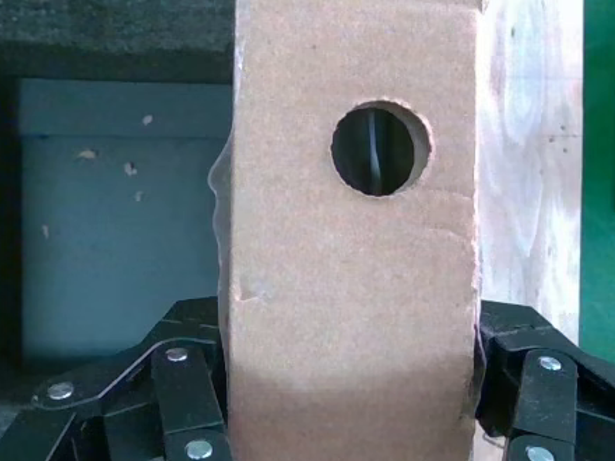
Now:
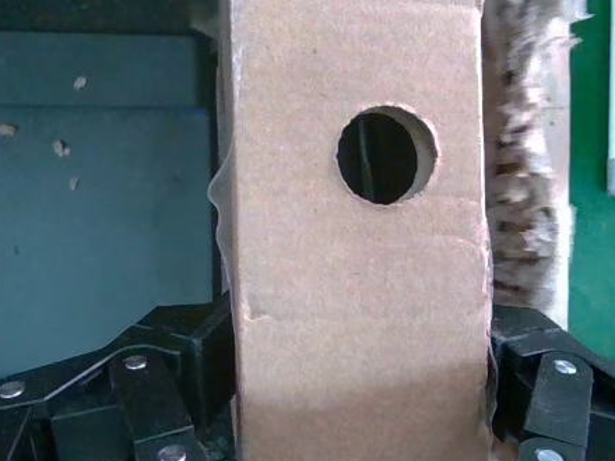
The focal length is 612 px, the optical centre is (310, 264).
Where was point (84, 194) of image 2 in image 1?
[146, 205]
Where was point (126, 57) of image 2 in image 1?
[182, 100]
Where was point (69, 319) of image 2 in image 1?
[131, 302]
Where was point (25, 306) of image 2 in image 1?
[98, 291]
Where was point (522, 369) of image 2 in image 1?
on the gripper
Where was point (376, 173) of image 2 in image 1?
moved
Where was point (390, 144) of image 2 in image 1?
moved
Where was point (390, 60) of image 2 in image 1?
moved
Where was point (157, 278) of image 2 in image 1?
[200, 273]
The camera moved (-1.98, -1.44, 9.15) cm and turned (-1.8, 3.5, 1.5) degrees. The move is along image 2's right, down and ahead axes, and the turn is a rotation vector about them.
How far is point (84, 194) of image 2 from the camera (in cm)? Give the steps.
In image 1: (146, 205)
Lens distortion: small
Corrected for the turn = (146, 205) rotated by (1.8, -3.5, -1.5) degrees = (103, 189)
Parallax in x = 103 - 84 = 19 px
Pixels from centre = 103 - 310 = -207 px
Depth = (focal length * move right - pixels from centre * move ahead) / parallax = (612 * (-1.98) - (-207) * 9.15) / 19 = (-1211.76 - (-1894.05)) / 19 = 682.29 / 19 = 35.9 cm
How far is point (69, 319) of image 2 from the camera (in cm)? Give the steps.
In image 1: (131, 302)
Lens distortion: small
Corrected for the turn = (131, 302) rotated by (1.8, -3.5, -1.5) degrees = (91, 289)
Parallax in y = 289 - 319 = -30 px
Pixels from centre = 289 - 264 = 25 px
Depth = (focal length * move down - pixels from centre * move ahead) / parallax = (612 * (-1.44) - 25 * 9.15) / (-30) = (-881.28 - 228.75) / (-30) = -1110.03 / (-30) = 37.0 cm
